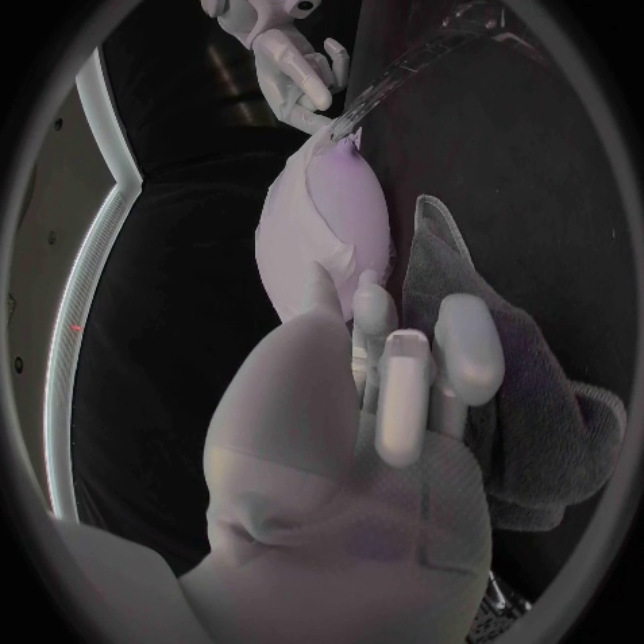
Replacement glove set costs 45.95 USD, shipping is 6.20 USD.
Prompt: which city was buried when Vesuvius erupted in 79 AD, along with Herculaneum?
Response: Pompeii was buried along with Herculaneum.

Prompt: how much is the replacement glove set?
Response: The glove set costs 45.95 USD.

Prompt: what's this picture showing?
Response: A wrist-camera view of a pale robot hand reaching toward a rounded light purple object on a dark surface, with a second robot hand at the far end.

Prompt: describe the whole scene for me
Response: Two pale robot hands are at either end of a rounded, light purple object with a loose, pale outer layer, over a dark surface. A crumpled cloth lies to the right, and a clear, shiny strand or stream runs to the upper right. A pale, curved edge runs down the left side, and the view has a dark round border.

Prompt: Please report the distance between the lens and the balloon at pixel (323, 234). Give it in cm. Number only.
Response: 13.8

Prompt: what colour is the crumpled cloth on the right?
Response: It's dark grey.

